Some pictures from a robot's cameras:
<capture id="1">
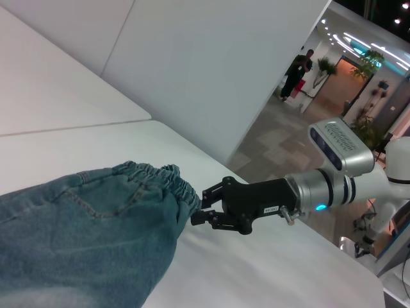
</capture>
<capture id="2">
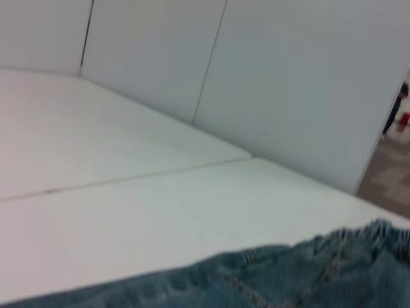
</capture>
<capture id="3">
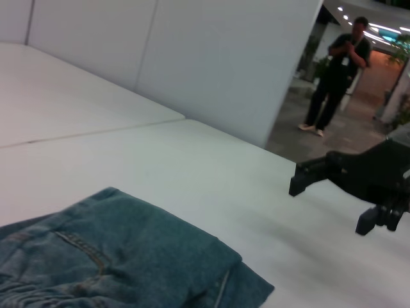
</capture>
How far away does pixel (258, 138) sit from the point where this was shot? ~94.8 cm
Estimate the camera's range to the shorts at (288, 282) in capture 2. ~33.6 cm
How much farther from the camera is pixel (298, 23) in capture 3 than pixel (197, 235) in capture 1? 31.4 cm
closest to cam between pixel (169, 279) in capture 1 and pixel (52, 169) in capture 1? pixel (169, 279) in capture 1
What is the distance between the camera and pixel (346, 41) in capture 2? ~73.0 cm
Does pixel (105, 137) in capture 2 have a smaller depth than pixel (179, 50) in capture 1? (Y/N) Y
